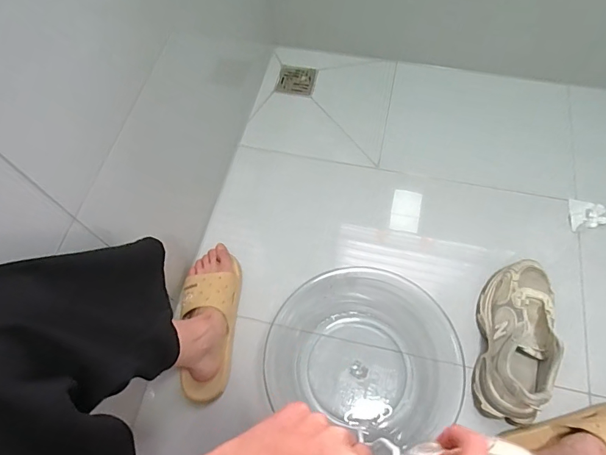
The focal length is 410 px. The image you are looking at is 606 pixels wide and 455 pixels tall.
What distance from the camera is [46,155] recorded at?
440 mm

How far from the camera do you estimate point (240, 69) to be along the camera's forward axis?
1.08m

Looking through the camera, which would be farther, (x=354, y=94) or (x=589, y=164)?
(x=589, y=164)

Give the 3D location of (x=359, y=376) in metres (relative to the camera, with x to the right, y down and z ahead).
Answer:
(0.105, 0.277, 0.773)

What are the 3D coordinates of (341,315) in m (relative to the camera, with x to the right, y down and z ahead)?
(0.075, 0.173, 0.813)

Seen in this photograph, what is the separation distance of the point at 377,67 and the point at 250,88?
0.36 m

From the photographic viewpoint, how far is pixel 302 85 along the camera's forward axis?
1.13m

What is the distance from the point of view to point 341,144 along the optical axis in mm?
1030

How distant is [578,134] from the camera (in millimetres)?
1226

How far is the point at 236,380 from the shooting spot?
83.1 centimetres

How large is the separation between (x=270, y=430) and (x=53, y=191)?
0.35 m

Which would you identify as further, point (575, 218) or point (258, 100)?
point (258, 100)

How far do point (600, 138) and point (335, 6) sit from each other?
0.85 metres

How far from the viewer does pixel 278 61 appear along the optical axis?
3.826 feet

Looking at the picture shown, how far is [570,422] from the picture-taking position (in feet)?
2.24

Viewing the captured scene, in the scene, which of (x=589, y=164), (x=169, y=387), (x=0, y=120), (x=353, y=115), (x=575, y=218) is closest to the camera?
(x=0, y=120)

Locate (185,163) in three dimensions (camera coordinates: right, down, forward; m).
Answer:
(-0.257, -0.140, 0.903)

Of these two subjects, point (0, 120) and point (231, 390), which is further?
point (231, 390)

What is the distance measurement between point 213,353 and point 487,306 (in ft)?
1.71

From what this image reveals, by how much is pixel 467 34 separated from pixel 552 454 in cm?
97.8

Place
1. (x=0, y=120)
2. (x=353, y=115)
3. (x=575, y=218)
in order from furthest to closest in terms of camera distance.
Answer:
(x=353, y=115) > (x=575, y=218) > (x=0, y=120)

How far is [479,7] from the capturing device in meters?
1.06

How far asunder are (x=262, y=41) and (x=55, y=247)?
2.719 ft
